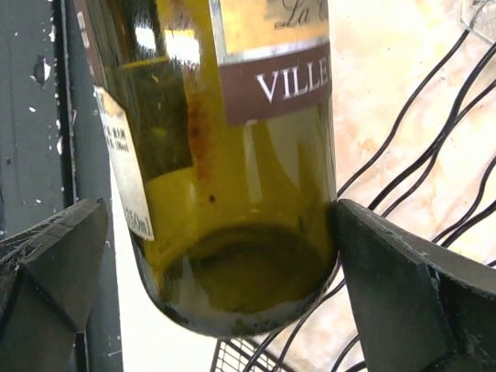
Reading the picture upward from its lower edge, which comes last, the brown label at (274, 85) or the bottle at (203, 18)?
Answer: The bottle
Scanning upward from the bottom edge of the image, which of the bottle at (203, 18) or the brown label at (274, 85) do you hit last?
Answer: The bottle
